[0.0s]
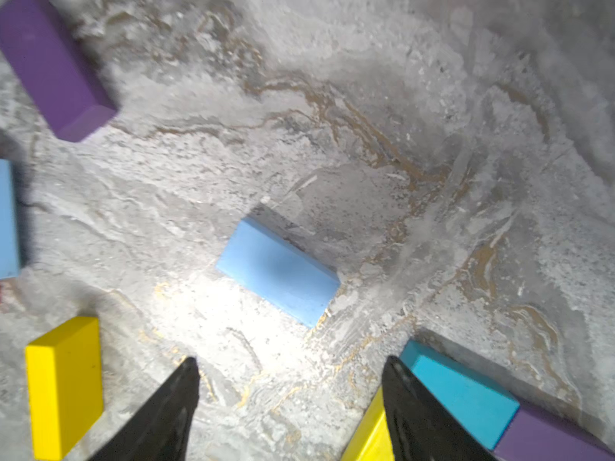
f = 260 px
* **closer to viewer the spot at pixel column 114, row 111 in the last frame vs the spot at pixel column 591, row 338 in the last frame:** the spot at pixel column 114, row 111 in the last frame
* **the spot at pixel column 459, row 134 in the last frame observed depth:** 0.14 meters
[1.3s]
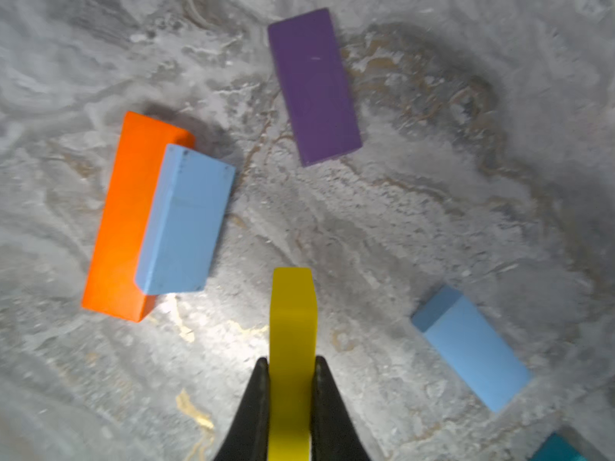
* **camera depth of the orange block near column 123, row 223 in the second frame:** 0.12 meters
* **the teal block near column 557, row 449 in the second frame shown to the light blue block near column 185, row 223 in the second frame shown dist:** 0.24 meters
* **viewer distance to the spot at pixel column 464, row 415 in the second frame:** 0.16 meters
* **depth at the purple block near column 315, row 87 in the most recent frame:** 0.12 meters
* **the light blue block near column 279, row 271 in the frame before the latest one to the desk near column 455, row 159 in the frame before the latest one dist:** 0.11 meters
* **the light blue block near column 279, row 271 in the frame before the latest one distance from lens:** 0.13 meters
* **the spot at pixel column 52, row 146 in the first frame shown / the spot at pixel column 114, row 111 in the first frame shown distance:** 0.04 meters
